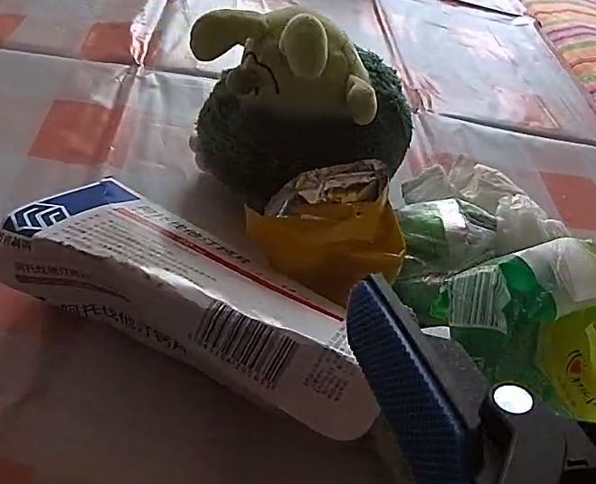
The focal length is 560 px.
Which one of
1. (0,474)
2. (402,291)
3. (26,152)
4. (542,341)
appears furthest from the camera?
(26,152)

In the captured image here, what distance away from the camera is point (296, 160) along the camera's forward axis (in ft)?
0.819

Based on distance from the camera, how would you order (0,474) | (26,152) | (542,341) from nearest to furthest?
(0,474), (542,341), (26,152)

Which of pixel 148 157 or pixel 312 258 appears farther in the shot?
pixel 148 157

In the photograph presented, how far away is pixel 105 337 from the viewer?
0.721 feet

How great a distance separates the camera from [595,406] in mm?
208

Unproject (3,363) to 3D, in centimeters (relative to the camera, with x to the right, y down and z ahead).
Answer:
(-11.4, 5.3, 19.8)

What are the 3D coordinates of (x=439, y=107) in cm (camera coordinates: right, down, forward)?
(11.0, -9.6, 40.7)

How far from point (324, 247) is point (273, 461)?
85 mm

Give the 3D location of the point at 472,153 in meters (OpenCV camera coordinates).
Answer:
(0.124, -0.057, 0.376)

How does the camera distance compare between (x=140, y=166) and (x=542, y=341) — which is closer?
(x=542, y=341)

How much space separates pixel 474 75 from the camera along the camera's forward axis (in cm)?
46.3

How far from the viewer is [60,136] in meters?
0.294

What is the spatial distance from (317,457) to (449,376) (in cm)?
13.3

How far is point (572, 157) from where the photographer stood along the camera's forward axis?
0.407m

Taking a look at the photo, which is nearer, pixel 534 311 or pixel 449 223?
pixel 534 311

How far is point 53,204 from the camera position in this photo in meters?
0.210

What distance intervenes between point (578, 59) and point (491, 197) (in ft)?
1.470

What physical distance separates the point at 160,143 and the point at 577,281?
23.3cm

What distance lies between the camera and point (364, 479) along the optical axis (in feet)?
0.681

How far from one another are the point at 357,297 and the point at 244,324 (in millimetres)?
58

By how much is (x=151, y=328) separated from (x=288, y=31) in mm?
123

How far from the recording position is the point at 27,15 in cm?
37.8
